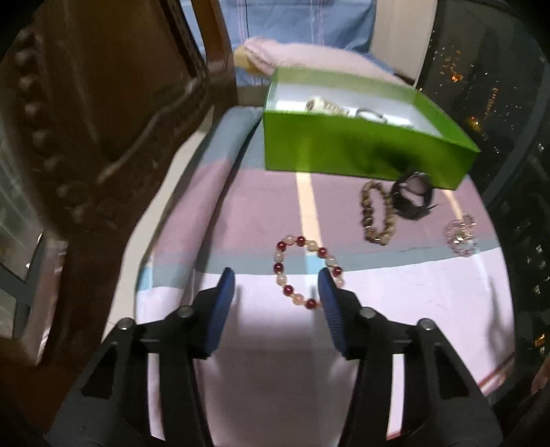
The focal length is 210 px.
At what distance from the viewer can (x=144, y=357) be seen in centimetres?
6.1

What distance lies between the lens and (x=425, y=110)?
0.879 ft

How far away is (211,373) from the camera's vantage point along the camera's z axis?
0.362ft

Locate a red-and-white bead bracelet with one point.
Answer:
(307, 271)

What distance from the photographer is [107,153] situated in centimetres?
8.2

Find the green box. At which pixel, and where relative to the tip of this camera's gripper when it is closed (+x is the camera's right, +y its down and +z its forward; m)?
(361, 151), offset (0.089, -0.104, 0.065)

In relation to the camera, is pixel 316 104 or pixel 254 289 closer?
pixel 254 289

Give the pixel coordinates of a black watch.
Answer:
[412, 199]

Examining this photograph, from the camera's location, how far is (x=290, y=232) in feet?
0.590

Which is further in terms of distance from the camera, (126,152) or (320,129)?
(320,129)

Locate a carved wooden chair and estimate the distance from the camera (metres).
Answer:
(102, 137), 0.078 metres

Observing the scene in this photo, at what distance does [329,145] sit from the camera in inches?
7.66

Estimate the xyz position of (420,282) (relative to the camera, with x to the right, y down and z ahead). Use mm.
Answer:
(132, 57, 152)

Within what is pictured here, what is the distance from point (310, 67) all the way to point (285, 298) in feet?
1.240

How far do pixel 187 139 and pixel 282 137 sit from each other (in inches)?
3.43

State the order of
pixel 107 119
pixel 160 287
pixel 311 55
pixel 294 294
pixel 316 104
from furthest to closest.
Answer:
pixel 311 55, pixel 316 104, pixel 294 294, pixel 160 287, pixel 107 119

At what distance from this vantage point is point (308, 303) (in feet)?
0.465

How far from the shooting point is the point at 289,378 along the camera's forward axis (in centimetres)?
11.1

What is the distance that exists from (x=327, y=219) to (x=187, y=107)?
161 mm

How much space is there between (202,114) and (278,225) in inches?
5.22

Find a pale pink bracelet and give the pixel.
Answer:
(461, 236)

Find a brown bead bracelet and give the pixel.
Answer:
(374, 216)

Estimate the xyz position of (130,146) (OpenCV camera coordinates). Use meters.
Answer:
(-0.086, -0.043, 0.099)
